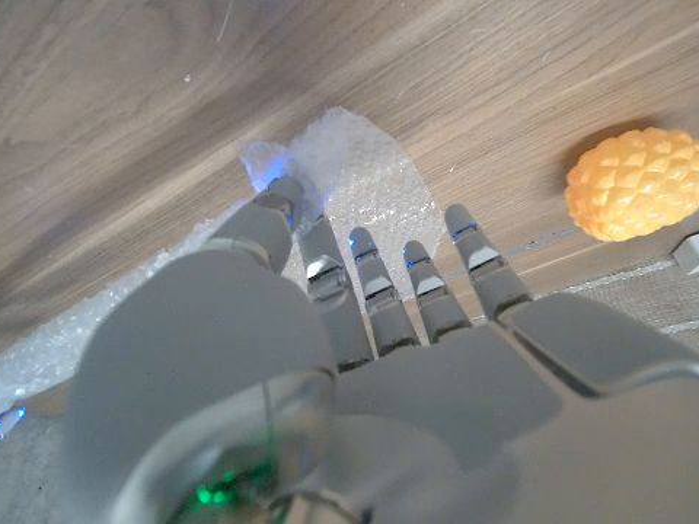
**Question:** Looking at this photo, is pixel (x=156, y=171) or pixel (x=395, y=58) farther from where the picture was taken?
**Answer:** pixel (x=156, y=171)

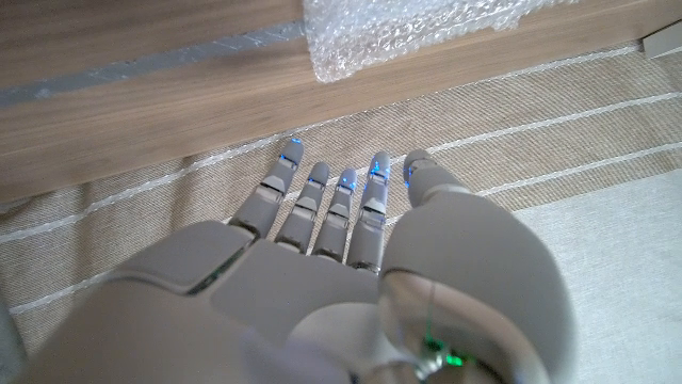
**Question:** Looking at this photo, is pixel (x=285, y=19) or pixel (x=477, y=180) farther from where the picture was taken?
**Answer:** pixel (x=477, y=180)

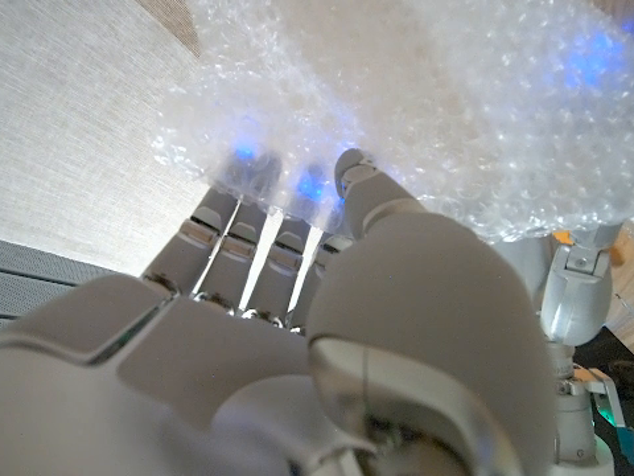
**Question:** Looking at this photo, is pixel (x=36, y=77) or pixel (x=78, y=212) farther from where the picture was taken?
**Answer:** pixel (x=78, y=212)

